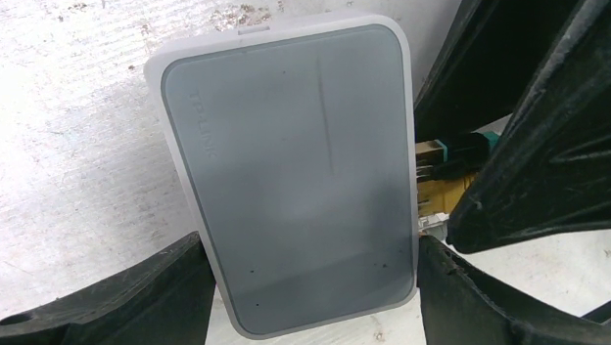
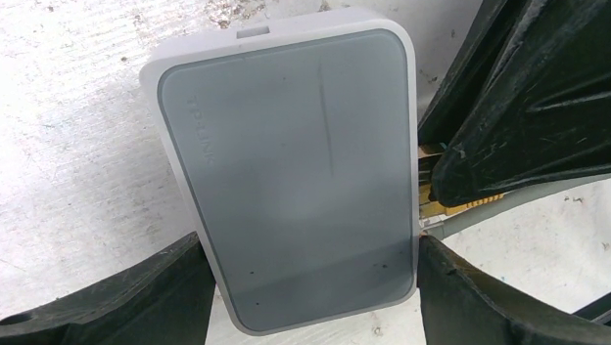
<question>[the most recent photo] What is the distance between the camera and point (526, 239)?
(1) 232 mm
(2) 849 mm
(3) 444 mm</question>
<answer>(1) 232 mm</answer>
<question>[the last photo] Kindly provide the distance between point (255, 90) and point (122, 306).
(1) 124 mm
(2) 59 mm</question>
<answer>(2) 59 mm</answer>
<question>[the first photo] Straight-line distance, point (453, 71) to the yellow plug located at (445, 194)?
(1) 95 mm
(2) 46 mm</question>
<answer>(2) 46 mm</answer>
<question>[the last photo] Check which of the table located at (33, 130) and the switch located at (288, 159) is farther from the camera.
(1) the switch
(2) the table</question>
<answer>(2) the table</answer>
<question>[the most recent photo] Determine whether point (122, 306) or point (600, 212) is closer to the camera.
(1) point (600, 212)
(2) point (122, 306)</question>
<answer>(2) point (122, 306)</answer>
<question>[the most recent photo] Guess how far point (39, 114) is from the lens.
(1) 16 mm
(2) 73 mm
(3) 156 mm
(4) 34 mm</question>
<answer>(3) 156 mm</answer>
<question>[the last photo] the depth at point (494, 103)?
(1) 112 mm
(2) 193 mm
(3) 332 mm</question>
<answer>(1) 112 mm</answer>
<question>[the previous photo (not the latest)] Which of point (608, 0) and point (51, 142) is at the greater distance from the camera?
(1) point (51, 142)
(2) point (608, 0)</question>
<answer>(1) point (51, 142)</answer>
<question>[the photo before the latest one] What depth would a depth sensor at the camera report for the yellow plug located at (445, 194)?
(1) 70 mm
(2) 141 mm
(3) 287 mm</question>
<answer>(2) 141 mm</answer>
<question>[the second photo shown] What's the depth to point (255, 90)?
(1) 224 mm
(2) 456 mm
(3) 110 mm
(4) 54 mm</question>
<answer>(3) 110 mm</answer>
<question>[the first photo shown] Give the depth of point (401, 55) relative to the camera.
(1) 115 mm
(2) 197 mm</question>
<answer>(1) 115 mm</answer>
